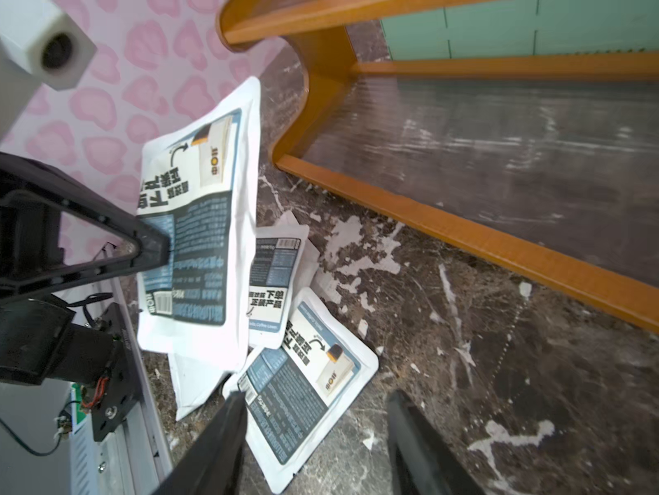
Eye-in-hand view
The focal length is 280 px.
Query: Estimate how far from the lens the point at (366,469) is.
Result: I'd say 19.3 cm.
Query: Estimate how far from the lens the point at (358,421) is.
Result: I'd say 20.9 cm.
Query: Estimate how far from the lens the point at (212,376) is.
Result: I'd say 27.5 cm.
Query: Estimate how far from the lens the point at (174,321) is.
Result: I'd say 13.7 cm.
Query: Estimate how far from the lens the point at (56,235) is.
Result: I'd say 12.4 cm.
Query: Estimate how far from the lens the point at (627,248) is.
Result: I'd say 18.6 cm.
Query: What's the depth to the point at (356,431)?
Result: Approximately 20.7 cm.
